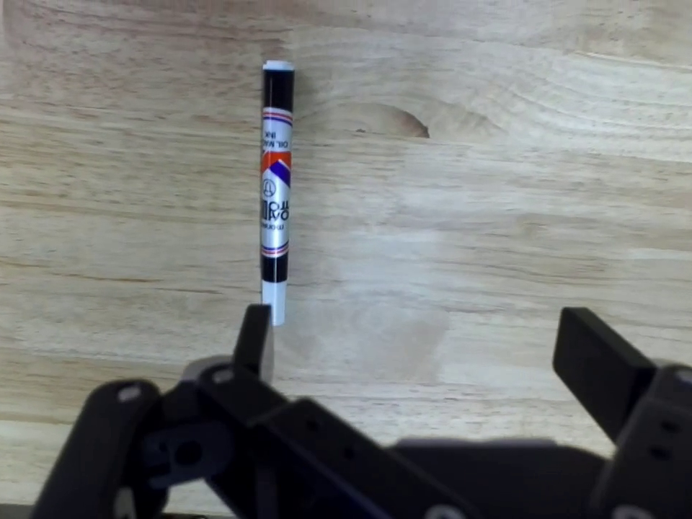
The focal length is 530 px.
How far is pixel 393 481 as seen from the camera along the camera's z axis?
77 millimetres

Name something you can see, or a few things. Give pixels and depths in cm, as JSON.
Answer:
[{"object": "dark knot", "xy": [411, 125], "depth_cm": 29.1}]

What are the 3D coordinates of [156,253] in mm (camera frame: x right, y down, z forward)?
(-111, -4, 305)

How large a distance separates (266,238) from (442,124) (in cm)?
11.5

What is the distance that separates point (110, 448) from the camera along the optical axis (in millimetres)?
90

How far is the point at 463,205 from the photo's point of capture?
1.011ft

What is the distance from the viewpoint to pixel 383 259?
316 mm

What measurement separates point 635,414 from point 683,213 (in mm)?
269

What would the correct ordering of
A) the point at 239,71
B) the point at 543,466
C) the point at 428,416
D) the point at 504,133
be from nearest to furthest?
the point at 543,466, the point at 239,71, the point at 504,133, the point at 428,416

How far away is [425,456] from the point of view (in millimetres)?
95

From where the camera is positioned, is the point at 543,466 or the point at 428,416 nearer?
the point at 543,466

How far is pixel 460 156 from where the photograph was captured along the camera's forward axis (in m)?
0.299

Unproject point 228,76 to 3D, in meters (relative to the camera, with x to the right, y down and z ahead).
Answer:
(-0.062, -0.096, 0.276)

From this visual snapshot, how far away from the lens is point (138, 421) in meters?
0.097

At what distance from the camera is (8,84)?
269mm

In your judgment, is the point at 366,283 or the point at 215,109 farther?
the point at 366,283

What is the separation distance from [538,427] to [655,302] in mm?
110

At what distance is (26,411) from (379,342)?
234 millimetres
